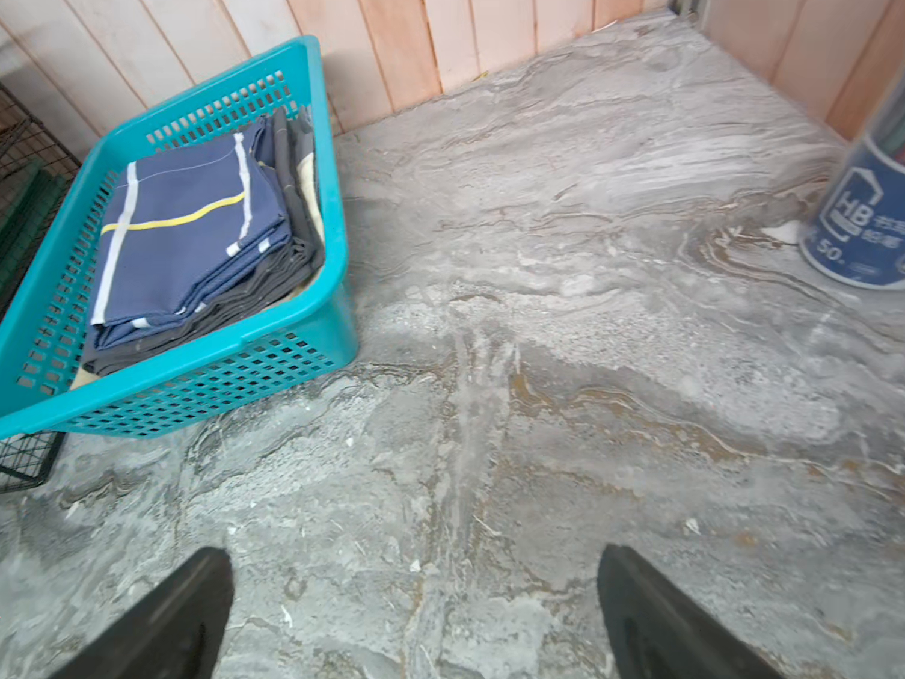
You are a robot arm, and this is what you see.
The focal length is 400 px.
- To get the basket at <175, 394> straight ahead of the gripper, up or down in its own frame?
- It's down.
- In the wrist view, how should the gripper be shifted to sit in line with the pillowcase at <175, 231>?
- Adjust 19.7 centimeters left and 1.7 centimeters up.
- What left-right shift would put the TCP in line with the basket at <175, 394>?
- It's 16.1 centimeters left.
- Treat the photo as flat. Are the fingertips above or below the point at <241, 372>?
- The fingertips appear below the point at <241, 372> in the photo.
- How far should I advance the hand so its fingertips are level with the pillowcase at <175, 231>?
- 25.3 centimeters.
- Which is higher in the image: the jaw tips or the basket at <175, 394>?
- The basket at <175, 394> is higher in the image.
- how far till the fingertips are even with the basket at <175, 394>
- The basket at <175, 394> is 15.3 centimeters ahead.
